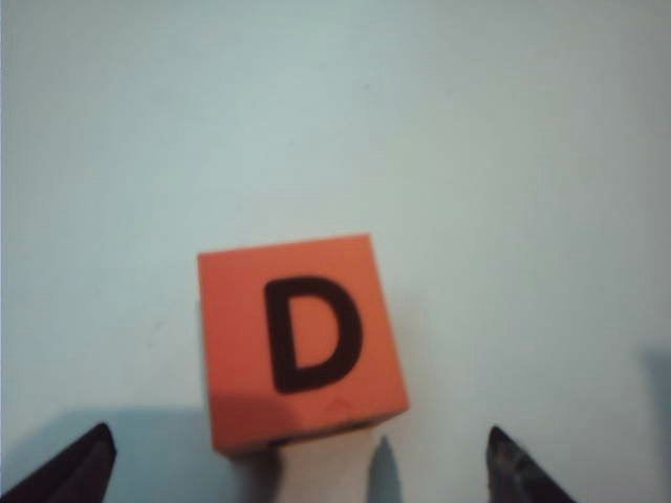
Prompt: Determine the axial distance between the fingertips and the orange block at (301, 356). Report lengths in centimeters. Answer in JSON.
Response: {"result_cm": 3.0}

